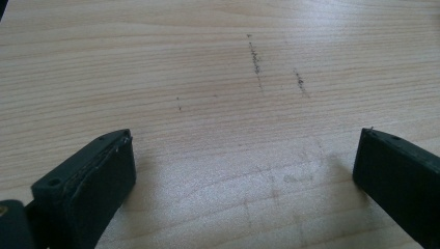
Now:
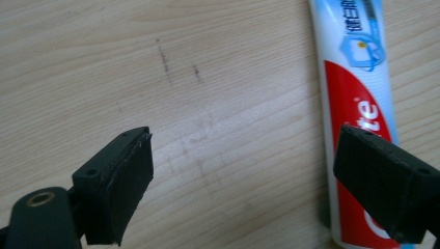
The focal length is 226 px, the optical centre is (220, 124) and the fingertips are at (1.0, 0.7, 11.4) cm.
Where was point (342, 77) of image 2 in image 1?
out of view
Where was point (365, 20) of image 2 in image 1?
out of view
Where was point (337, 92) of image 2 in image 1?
out of view
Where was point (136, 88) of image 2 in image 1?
[209, 85]
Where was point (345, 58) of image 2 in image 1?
out of view
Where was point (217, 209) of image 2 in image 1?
out of view
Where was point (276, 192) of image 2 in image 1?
out of view
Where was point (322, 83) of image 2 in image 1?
out of view
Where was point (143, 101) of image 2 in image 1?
[217, 103]
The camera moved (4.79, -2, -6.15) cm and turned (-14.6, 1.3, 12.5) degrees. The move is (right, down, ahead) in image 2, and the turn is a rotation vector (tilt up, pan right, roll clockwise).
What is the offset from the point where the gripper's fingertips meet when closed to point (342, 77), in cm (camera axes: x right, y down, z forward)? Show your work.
Same point in image 1: out of view, so can't triangulate
Estimated depth ≈ 13.6 cm
Right of the camera ≈ 7.5 cm
Down from the camera ≈ -2.9 cm
Offset = (right, down, depth) - fingertips = (7.5, -2.9, 13.6) - (1.0, 0.7, 11.4) = (6.5, -3.6, 2.2) cm
Is that point where the fingertips would close? no
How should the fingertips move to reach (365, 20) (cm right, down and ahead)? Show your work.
Same point in image 1: out of view, so can't triangulate
Estimated depth ≈ 14.9 cm
Right of the camera ≈ 9.7 cm
Down from the camera ≈ -7.0 cm
Offset = (right, down, depth) - fingertips = (9.7, -7.0, 14.9) - (1.0, 0.7, 11.4) = (8.7, -7.7, 3.5) cm
Is that point where the fingertips would close? no
